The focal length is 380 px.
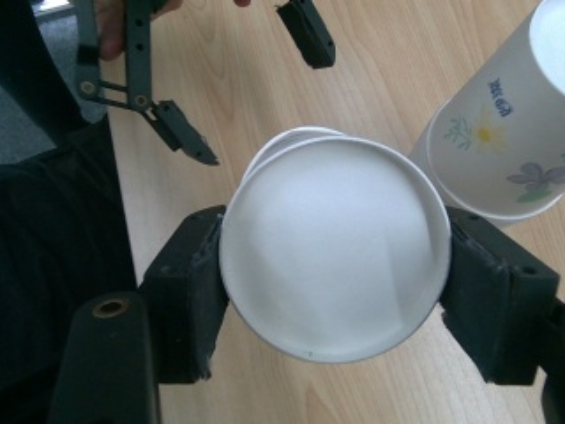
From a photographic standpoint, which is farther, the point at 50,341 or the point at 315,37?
the point at 50,341

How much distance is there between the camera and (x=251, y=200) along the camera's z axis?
0.291ft

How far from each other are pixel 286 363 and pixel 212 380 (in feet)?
0.171

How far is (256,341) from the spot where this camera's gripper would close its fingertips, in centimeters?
17.8

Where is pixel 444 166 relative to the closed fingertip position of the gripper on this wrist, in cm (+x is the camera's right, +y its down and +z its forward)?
(6.4, -3.0, 6.8)

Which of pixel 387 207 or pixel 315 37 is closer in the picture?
pixel 387 207

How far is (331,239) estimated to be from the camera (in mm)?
89

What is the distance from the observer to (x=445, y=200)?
0.189 m

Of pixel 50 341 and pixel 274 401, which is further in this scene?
pixel 50 341

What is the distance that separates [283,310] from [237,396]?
19.9 cm

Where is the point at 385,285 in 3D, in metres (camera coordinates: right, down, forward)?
(0.024, 0.017, 0.089)

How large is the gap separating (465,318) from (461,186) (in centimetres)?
10.5

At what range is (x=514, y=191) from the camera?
0.158m

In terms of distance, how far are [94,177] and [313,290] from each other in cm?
38.6

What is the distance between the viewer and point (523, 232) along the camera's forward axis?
0.271 metres

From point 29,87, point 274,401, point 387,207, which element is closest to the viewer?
point 387,207

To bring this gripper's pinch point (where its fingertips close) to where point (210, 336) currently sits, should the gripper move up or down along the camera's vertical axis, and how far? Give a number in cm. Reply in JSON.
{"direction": "down", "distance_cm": 1.8}

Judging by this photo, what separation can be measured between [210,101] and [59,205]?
18.0 centimetres

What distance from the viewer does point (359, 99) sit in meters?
0.311

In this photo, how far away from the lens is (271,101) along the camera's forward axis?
1.041 feet

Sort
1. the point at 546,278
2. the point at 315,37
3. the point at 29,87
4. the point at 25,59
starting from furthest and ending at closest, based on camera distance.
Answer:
1. the point at 29,87
2. the point at 25,59
3. the point at 315,37
4. the point at 546,278

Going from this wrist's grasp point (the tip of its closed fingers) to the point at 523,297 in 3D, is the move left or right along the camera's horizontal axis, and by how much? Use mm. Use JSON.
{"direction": "right", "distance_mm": 32}

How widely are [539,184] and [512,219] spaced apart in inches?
1.54

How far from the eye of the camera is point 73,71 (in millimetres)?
1179

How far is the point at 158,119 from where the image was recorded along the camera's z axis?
0.649 ft

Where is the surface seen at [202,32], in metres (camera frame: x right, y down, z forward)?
(-0.071, -0.160, 0.343)

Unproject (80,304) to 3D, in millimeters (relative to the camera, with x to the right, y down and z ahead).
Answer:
(-175, 81, 337)
